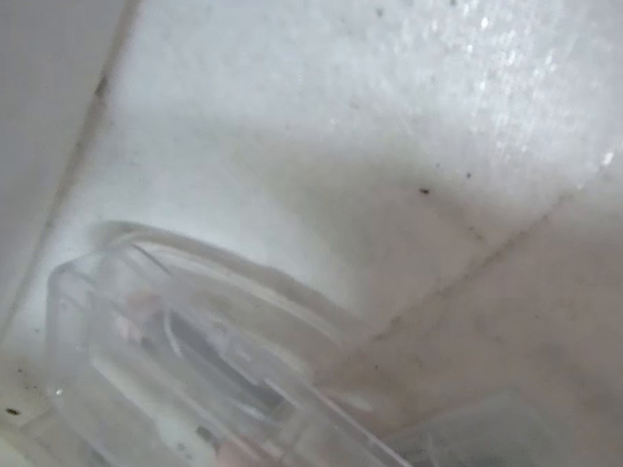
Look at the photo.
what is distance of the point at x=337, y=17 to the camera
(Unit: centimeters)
8
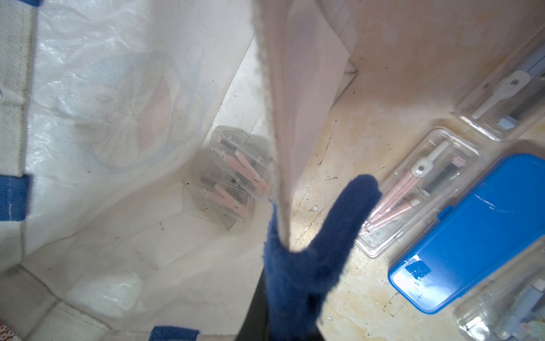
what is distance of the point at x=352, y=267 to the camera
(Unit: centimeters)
23
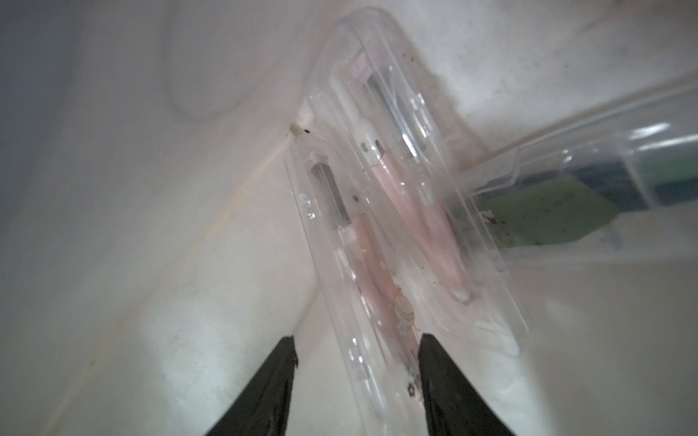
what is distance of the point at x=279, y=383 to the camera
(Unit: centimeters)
8
